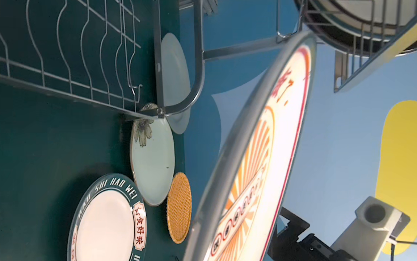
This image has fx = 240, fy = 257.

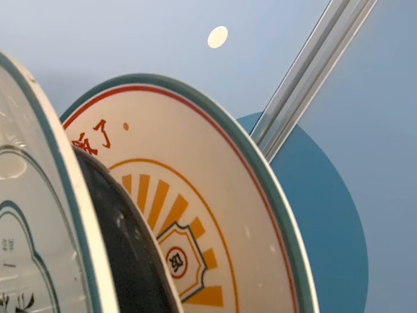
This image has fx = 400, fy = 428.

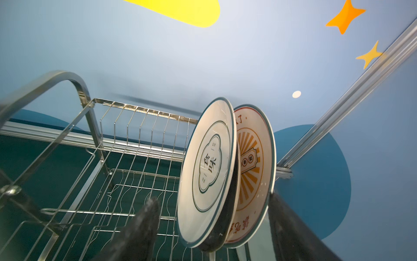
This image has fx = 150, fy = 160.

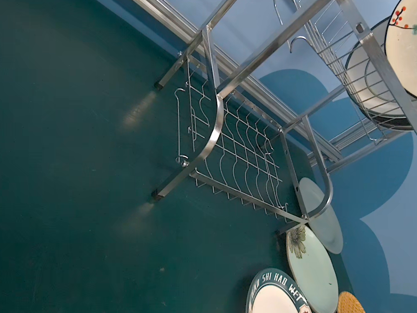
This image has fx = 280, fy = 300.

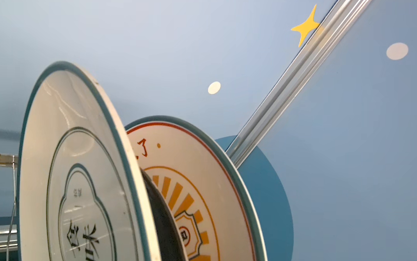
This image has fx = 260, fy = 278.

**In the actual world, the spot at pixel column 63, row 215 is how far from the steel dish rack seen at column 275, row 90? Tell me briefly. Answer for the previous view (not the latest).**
Approximately 59.6 centimeters.

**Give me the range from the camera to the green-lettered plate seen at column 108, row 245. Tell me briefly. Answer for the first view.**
About 34.2 centimeters from the camera.

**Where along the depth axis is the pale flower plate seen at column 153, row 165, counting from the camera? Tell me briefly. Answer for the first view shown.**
Roughly 51.2 centimeters from the viewpoint.

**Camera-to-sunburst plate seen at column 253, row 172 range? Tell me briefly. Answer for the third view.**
I'd estimate 20.9 centimeters.

